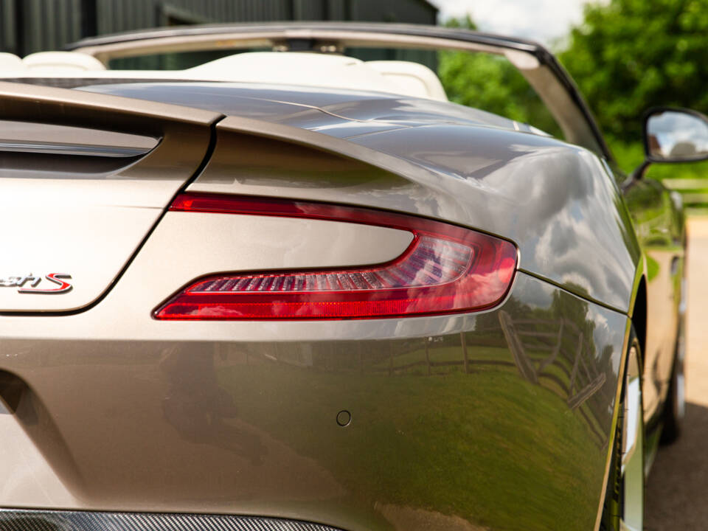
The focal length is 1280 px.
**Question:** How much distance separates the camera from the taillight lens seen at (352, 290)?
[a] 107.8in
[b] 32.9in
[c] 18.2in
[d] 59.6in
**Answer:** d

